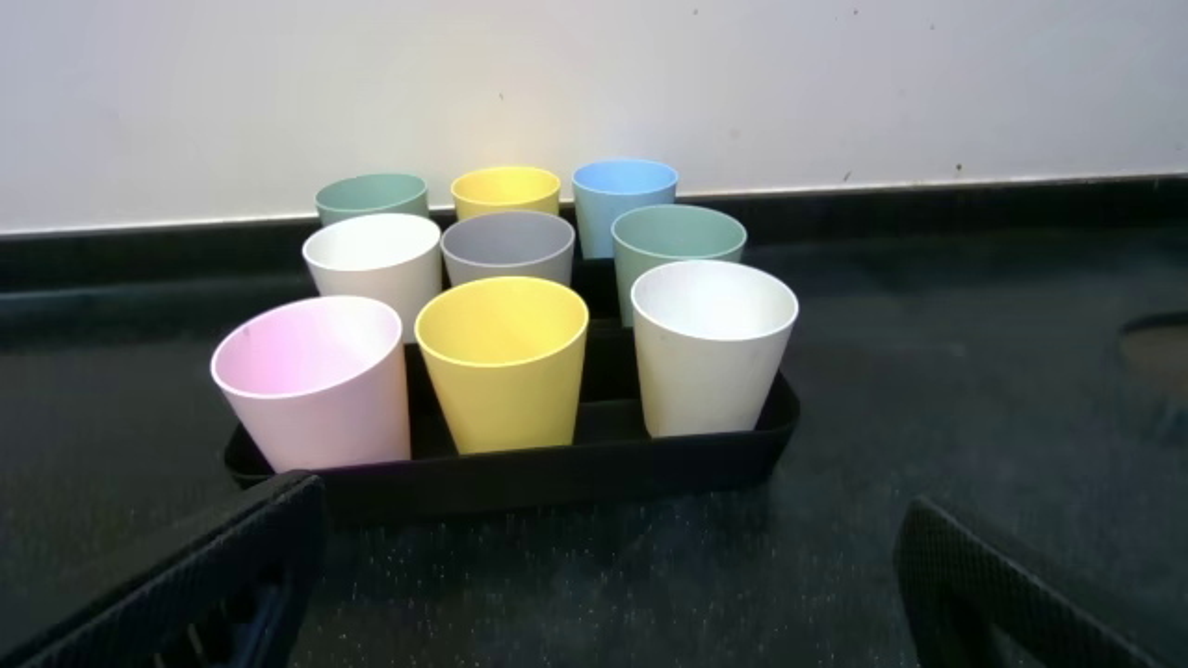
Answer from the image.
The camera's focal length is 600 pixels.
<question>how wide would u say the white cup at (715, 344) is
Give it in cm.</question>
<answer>Approximately 6.5 cm</answer>
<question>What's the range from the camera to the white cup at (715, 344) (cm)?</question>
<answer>Approximately 24.4 cm</answer>
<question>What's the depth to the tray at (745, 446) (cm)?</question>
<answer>Approximately 26.9 cm</answer>
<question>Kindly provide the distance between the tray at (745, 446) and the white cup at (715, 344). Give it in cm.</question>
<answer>Approximately 5.6 cm</answer>
